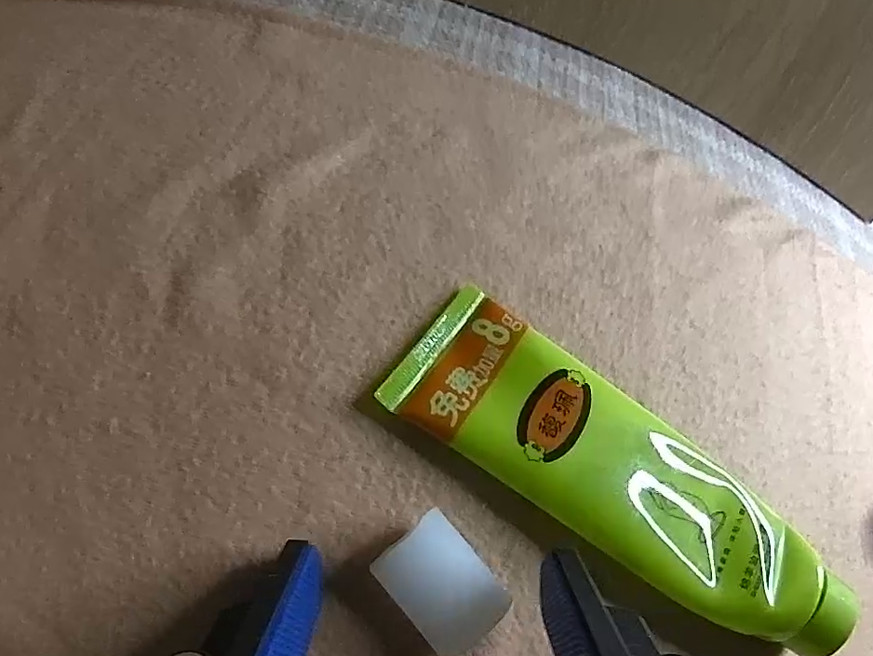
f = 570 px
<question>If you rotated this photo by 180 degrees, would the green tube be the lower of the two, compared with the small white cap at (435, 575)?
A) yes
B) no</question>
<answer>A)</answer>
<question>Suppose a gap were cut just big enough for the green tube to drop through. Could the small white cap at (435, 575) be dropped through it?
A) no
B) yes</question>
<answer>B)</answer>
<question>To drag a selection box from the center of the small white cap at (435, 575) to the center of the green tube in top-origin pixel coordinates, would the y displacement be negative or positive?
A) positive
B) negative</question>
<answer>B)</answer>
